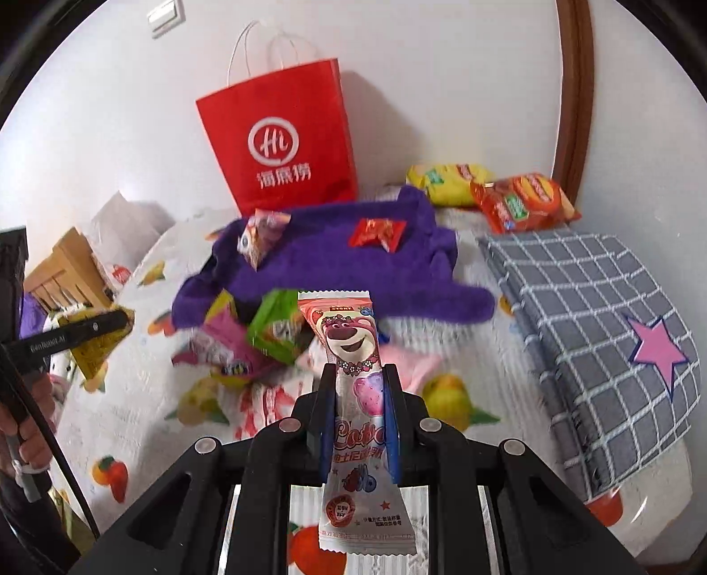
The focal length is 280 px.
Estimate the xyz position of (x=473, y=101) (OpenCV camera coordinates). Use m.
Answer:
(0.230, -0.367, 0.412)

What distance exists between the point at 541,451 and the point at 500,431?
0.143ft

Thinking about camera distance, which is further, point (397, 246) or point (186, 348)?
point (397, 246)

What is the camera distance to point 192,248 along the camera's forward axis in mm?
486

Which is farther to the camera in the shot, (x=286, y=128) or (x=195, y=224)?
(x=195, y=224)

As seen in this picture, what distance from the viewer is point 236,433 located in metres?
0.21

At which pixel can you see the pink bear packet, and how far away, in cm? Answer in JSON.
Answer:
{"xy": [354, 355], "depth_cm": 11.5}

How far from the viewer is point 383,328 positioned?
0.919ft

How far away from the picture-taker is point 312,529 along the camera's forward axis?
14.6cm

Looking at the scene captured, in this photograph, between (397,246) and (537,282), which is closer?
(537,282)

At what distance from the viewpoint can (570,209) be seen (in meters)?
0.35

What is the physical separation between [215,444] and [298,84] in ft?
1.40

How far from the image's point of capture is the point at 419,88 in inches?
16.11

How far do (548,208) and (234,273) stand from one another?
0.50 m

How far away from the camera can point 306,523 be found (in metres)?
0.15

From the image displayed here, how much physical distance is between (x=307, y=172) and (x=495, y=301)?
13.64 inches

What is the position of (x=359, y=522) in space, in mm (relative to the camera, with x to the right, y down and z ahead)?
(2, 83, 72)

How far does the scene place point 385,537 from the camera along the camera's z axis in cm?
6.7
